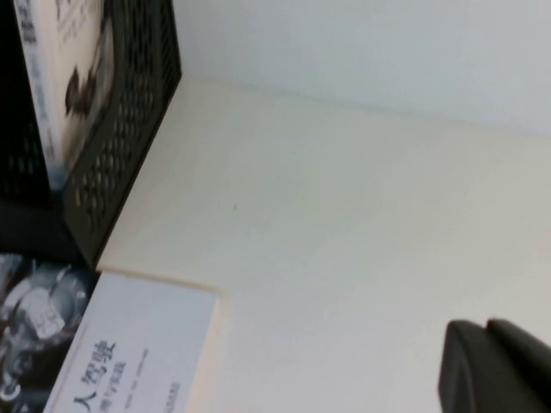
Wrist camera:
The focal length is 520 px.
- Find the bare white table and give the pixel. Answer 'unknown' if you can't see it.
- [344, 215]
